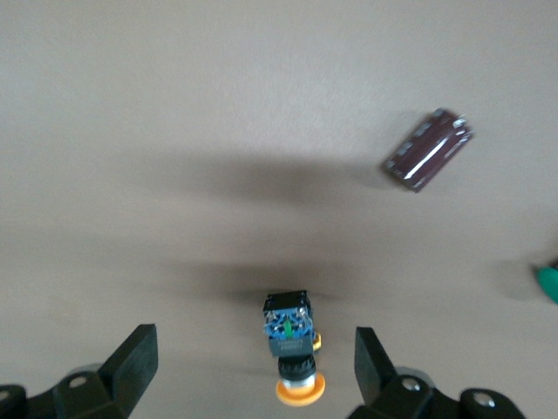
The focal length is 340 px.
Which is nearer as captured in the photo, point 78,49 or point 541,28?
point 541,28

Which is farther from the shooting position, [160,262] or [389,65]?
[160,262]

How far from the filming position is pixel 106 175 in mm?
260

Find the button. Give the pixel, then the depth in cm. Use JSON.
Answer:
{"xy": [291, 350], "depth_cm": 24.8}

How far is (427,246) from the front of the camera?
0.832 feet

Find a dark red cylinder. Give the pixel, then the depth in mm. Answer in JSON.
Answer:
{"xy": [426, 148], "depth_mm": 216}

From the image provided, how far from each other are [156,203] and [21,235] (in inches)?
4.77

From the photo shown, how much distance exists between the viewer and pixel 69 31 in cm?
24.0

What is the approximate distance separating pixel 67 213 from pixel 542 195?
361mm

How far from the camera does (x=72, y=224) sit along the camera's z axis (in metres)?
0.270

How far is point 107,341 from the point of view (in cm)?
29.1

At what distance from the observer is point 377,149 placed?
0.793 ft

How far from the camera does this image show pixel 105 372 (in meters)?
0.114

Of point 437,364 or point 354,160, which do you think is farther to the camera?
point 437,364

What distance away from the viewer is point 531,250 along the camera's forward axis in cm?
24.9

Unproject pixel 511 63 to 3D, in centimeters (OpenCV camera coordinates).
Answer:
(15.4, -9.9, 22.4)

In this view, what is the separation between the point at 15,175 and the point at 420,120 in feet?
1.026

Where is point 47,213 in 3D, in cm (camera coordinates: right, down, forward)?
(-18.9, 0.2, 27.0)

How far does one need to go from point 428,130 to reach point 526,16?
0.322 feet
